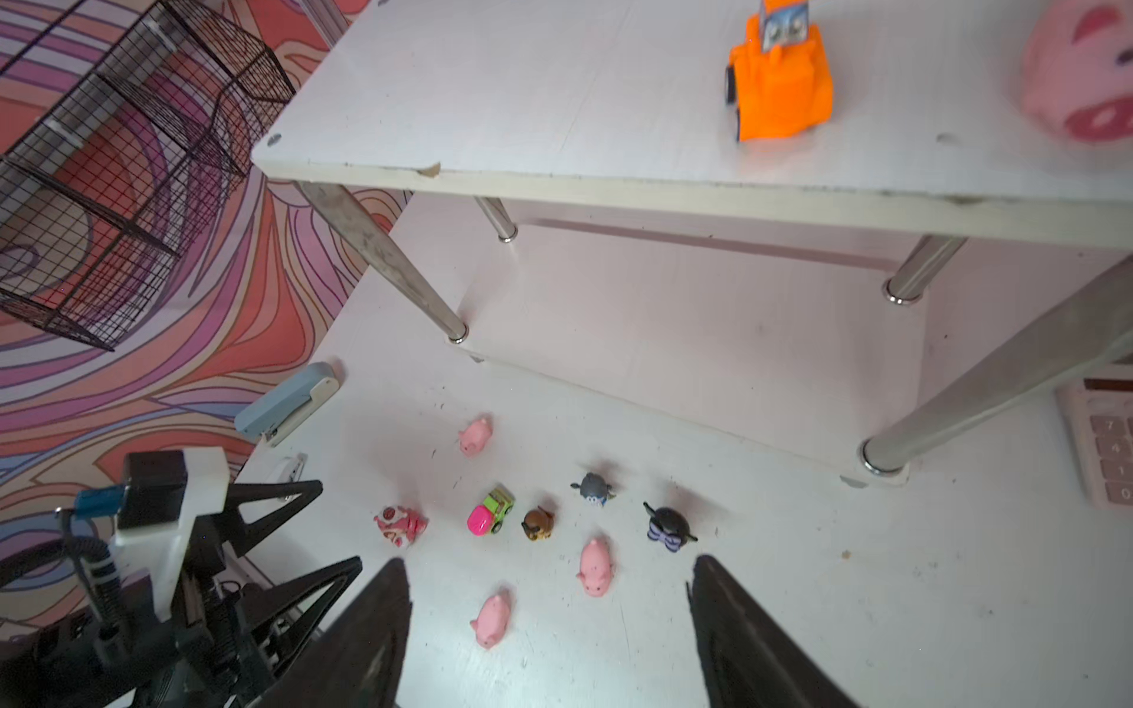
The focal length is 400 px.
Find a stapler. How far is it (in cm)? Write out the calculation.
Location: (285, 406)
Edges: (275, 387), (301, 422)
Apparent span = √((301 - 275)² + (422 - 387)²) = 44 px
Physical span ≈ 6.5 cm
Depth = focal length · physical span / apparent span = 400 · 6.5 / 44 = 59.1 cm
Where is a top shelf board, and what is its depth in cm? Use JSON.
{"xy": [521, 99], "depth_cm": 22.5}
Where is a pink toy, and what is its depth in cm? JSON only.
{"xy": [595, 571], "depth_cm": 40.8}
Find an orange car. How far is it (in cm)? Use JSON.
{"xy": [781, 84], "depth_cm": 13.5}
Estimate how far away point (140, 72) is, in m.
0.477
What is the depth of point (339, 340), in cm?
70.5
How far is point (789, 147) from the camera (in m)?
0.148
